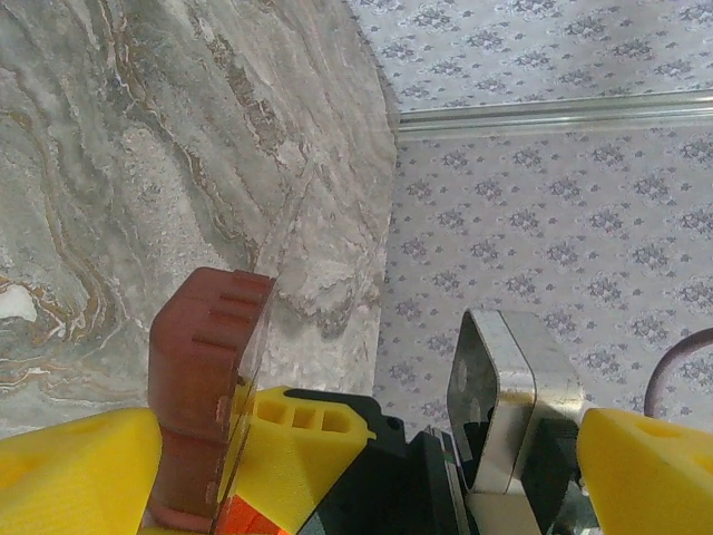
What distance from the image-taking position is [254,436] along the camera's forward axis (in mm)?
152

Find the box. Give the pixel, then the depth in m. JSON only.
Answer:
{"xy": [206, 368], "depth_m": 0.090}

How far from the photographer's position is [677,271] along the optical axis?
26.79 inches

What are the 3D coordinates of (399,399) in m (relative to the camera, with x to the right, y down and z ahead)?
(0.067, 0.235, 0.783)

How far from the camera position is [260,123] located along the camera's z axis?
39.9 centimetres

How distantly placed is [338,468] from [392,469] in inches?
0.78

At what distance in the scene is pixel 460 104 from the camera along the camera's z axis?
80.1cm

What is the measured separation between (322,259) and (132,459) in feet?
1.486

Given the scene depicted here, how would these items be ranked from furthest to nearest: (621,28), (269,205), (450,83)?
(450,83)
(621,28)
(269,205)

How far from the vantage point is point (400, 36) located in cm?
63.2

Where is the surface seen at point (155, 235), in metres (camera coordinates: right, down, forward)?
(-0.140, -0.022, 0.295)

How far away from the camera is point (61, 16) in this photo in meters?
0.228

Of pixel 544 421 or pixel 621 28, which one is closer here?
pixel 544 421

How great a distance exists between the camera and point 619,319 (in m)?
0.696

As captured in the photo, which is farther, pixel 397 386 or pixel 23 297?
pixel 397 386

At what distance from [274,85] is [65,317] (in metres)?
0.282

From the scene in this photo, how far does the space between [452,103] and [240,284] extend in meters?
0.778

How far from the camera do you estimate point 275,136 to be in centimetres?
42.4
